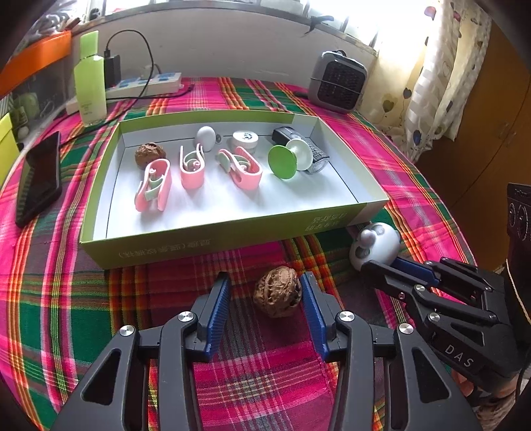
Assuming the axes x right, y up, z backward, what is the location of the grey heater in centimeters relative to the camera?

[14.7, 29.7, -31.5]

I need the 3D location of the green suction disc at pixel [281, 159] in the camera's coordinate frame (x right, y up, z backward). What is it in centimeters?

[1.5, 6.1, -18.3]

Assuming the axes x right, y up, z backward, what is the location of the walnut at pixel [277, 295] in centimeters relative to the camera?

[0.7, -3.8, -10.6]

